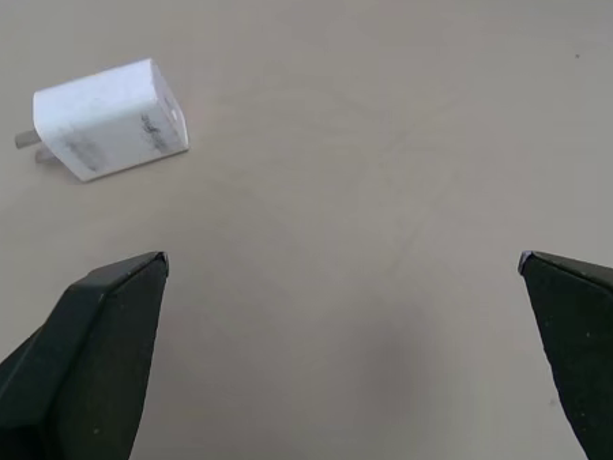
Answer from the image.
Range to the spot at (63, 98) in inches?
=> 5.9 inches
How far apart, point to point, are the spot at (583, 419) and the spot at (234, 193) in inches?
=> 4.4 inches
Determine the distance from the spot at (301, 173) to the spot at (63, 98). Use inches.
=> 2.8 inches
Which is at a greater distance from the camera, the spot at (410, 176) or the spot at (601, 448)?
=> The spot at (410, 176)
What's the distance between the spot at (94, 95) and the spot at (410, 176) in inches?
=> 3.6 inches
